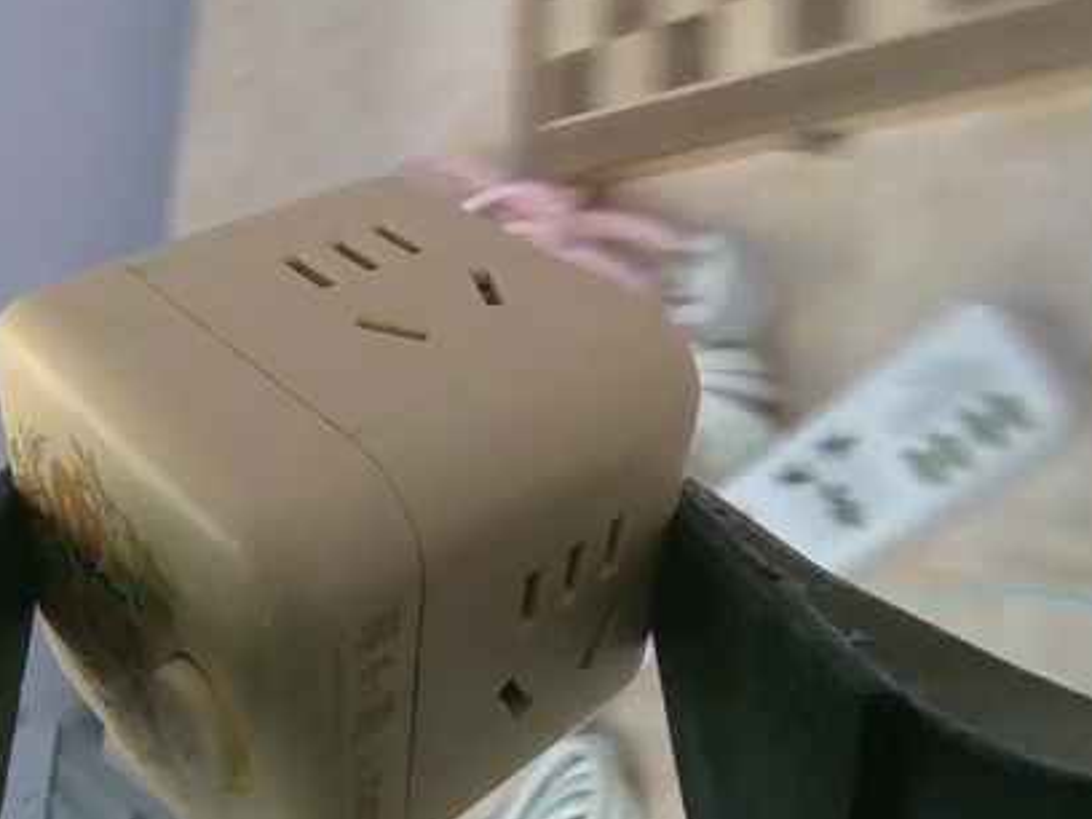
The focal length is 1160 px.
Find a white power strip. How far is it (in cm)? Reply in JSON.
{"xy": [954, 418], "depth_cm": 36.3}
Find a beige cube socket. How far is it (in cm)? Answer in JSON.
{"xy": [354, 408], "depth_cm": 10.7}
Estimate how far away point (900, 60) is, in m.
0.400
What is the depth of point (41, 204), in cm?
90.1
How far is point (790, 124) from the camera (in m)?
0.434
